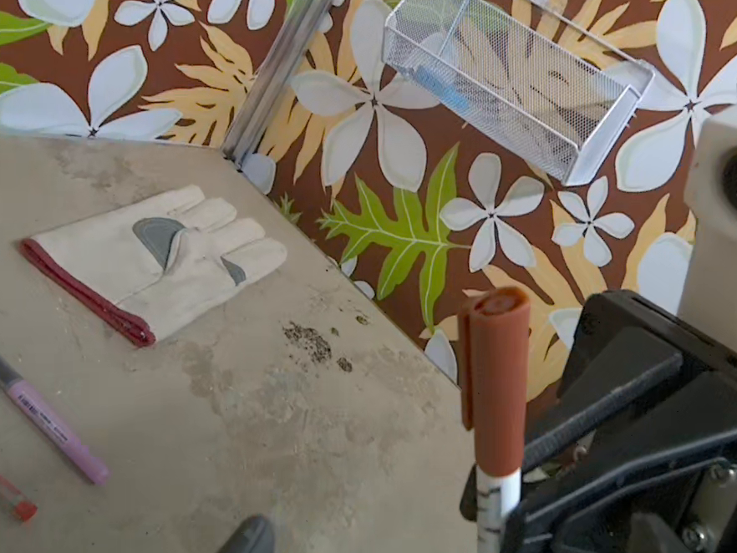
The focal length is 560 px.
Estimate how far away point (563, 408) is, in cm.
15.4
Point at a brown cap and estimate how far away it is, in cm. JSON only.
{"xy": [496, 316], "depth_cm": 10.9}
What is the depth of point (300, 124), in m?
0.856
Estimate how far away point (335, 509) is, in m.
0.440
